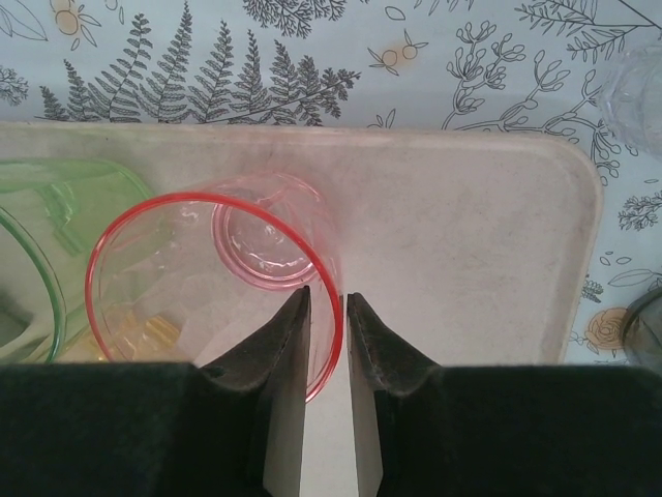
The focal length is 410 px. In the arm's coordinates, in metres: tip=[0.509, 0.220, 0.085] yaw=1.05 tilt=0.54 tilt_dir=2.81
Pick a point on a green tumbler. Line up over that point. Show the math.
Green tumbler: at (58, 202)
Spot straight below the gripper: (344, 243)
Gap right in the picture ≈ -0.098 m
Gap up in the picture ≈ 0.034 m
Picture right, in the arm's axes = (cos(yaw), sin(yaw)) = (cos(1.05), sin(1.05)) = (0.498, 0.867)
Picture up, in the arm's axes = (-sin(yaw), cos(yaw)) = (-0.867, 0.498)
Move = gap right × picture right + gap up × picture up = -0.098 × (0.498, 0.867) + 0.034 × (-0.867, 0.498) = (-0.078, -0.068) m
New position = tip + move = (0.509, 0.220) + (-0.078, -0.068) = (0.431, 0.152) m
Distance to move = √((-0.078)² + (-0.068)²) = 0.103 m
Already lined up (within 0.02 m)? 0.103 ≥ 0.02, so no
